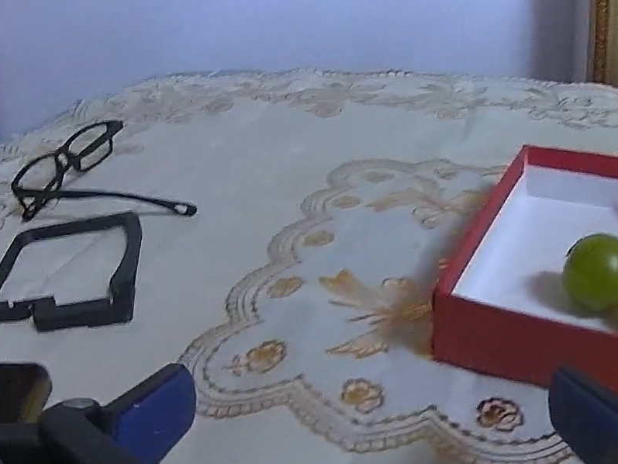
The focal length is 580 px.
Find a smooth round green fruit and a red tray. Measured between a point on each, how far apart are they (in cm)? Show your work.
Smooth round green fruit: at (598, 276), depth ≈ 24.2 cm
Red tray: at (503, 319), depth ≈ 20.8 cm
Difference in the image plane ≈ 5.3 cm
Depth difference = 24.2 - 20.8 = 3.4 cm
Total distance = sqrt(difference in the image plane^2 + depth difference^2) = sqrt(5.3^2 + 3.4^2) = 6.3 cm
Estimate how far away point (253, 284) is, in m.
0.29
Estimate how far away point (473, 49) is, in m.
0.96
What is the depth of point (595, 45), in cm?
84.4
